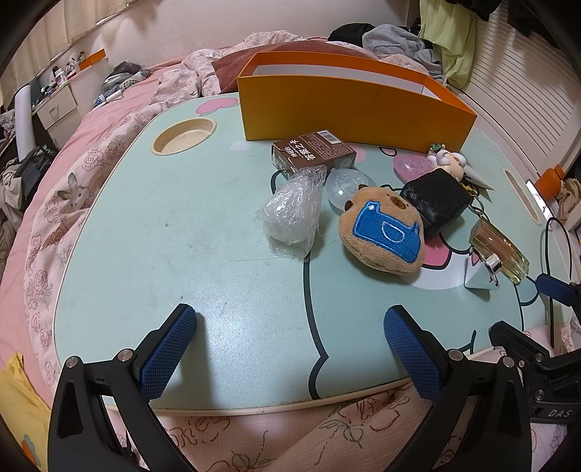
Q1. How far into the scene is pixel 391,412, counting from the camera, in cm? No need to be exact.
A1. 8 cm

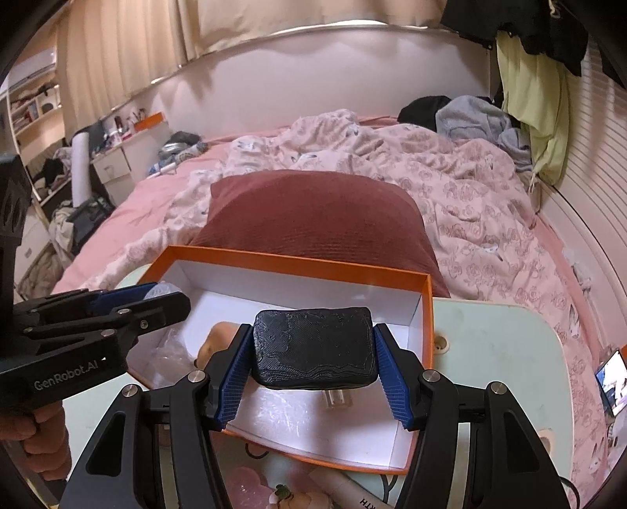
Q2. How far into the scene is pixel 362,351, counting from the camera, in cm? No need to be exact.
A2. 10 cm

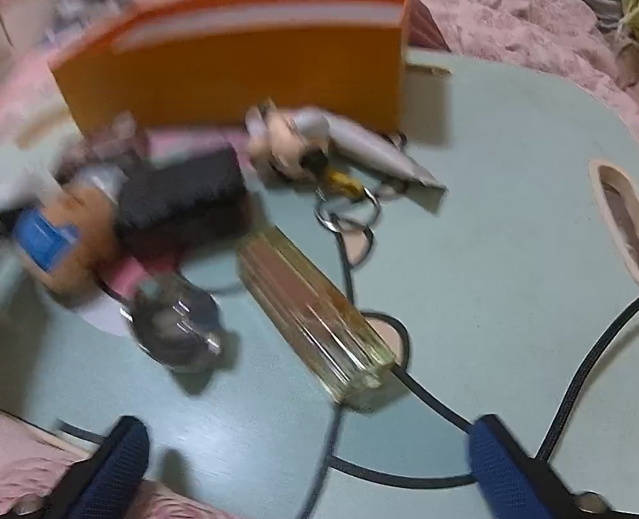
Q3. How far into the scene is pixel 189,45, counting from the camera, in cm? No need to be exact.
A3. 19 cm

